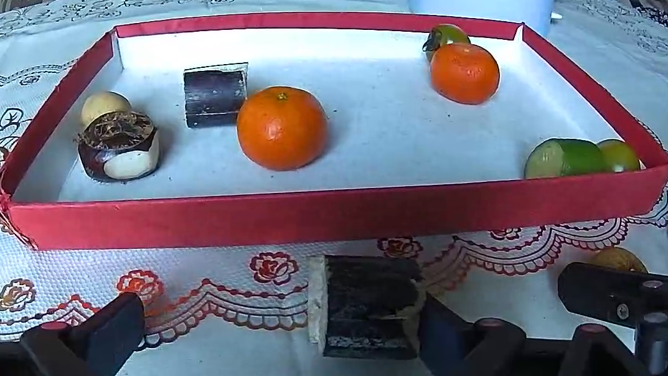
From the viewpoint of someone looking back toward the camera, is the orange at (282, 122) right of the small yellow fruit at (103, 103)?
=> no
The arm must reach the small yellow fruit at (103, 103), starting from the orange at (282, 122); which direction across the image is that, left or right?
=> left
